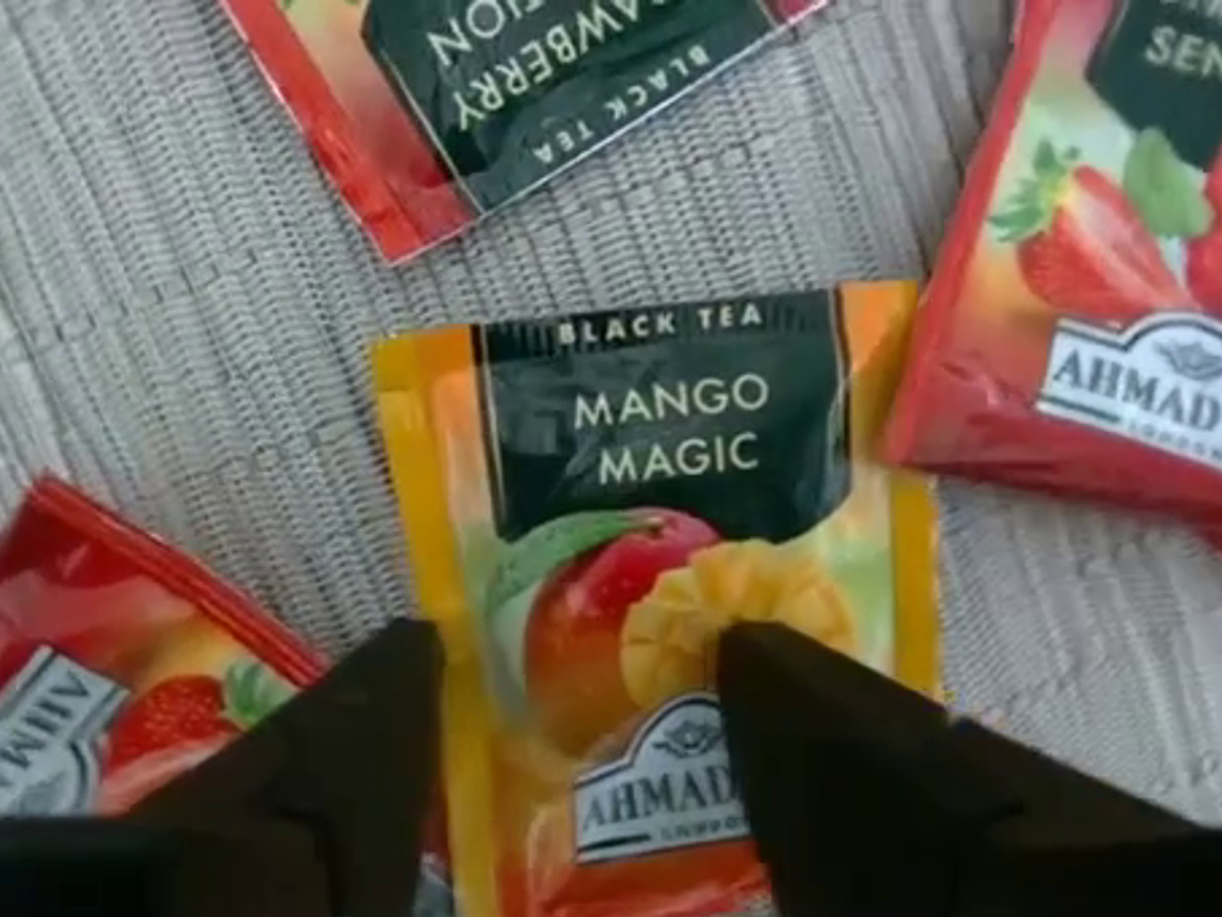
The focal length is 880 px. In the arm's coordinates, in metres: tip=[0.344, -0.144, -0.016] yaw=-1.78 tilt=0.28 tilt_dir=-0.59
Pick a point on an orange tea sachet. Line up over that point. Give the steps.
Orange tea sachet: at (648, 497)
Going straight down, the gripper lands at: (580, 640)
Error right in the image: about 0.005 m
Error up in the image: about 0.019 m
Image right, in the arm's axes = (cos(yaw), sin(yaw)) = (cos(-1.78), sin(-1.78)) = (-0.208, -0.978)
Image up, in the arm's axes = (-sin(yaw), cos(yaw)) = (0.978, -0.208)
Move = error right * image right + error up * image up = 0.005 * (-0.208, -0.978) + 0.019 * (0.978, -0.208) = (0.018, -0.009) m
Goal = tip + move = (0.344, -0.144) + (0.018, -0.009) = (0.362, -0.153) m
Length of the move = sqrt(0.018^2 + (-0.009)^2) = 0.02012 m
Lined up before the move (within 0.02 m)? 0.02012 >= 0.02, so no
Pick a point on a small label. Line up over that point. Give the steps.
Small label: at (1158, 381)
Going straight down, the gripper lands at: (580, 640)
Error right in the image: about 0.060 m
Error up in the image: about 0.032 m
Image right, in the arm's axes = (cos(yaw), sin(yaw)) = (cos(-1.78), sin(-1.78)) = (-0.208, -0.978)
Image up, in the arm's axes = (-sin(yaw), cos(yaw)) = (0.978, -0.208)
Move = error right * image right + error up * image up = 0.060 * (-0.208, -0.978) + 0.032 * (0.978, -0.208) = (0.019, -0.065) m
Goal = tip + move = (0.344, -0.144) + (0.019, -0.065) = (0.363, -0.209) m
Length of the move = sqrt(0.019^2 + (-0.065)^2) = 0.068 m
Lined up before the move (within 0.02 m)? 0.068 >= 0.02, so no
